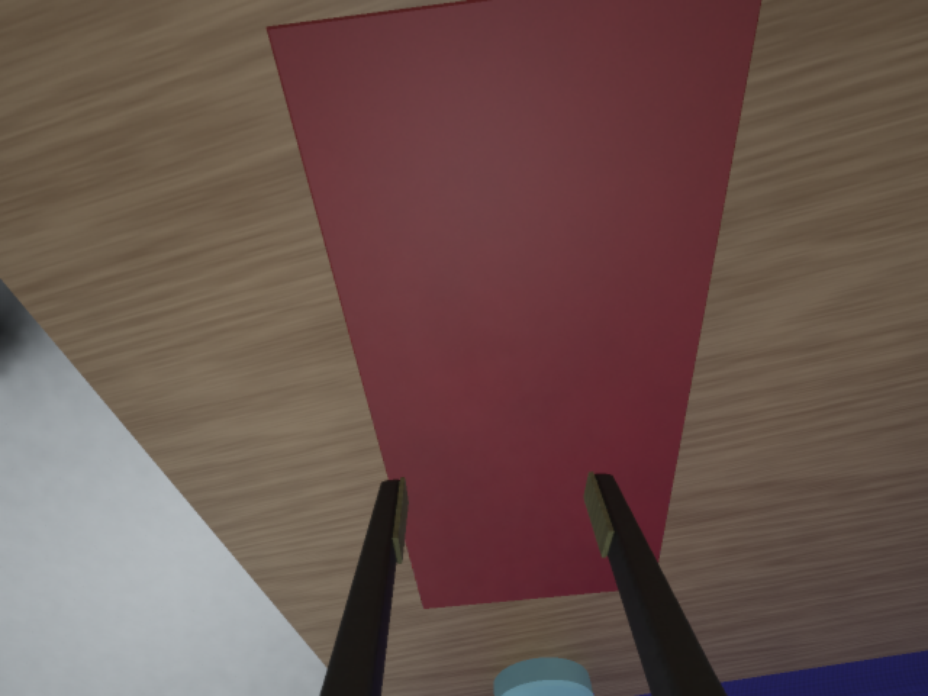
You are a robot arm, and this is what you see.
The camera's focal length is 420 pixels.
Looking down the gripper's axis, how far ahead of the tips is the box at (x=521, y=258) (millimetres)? 39
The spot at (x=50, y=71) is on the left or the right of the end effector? left
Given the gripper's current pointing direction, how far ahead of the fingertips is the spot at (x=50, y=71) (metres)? 0.107
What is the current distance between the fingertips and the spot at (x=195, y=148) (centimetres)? 17.8
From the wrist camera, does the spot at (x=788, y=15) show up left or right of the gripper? right
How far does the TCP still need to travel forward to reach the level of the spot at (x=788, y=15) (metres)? 0.110
